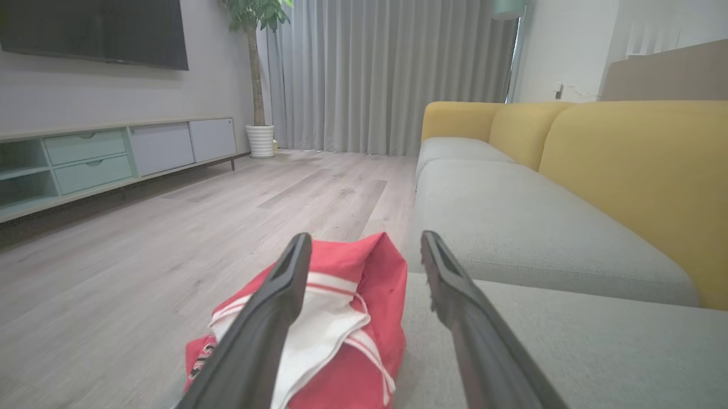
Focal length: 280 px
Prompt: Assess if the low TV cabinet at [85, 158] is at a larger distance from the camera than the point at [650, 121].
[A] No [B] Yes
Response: [B]

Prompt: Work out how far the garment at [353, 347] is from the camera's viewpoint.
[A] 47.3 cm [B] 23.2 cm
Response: [B]

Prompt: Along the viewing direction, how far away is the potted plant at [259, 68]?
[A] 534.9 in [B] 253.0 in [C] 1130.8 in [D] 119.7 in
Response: [D]

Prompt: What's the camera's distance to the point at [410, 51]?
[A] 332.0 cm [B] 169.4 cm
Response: [A]

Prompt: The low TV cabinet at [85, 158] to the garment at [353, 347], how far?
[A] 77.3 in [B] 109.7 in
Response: [A]

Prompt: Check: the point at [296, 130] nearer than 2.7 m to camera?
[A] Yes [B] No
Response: [B]

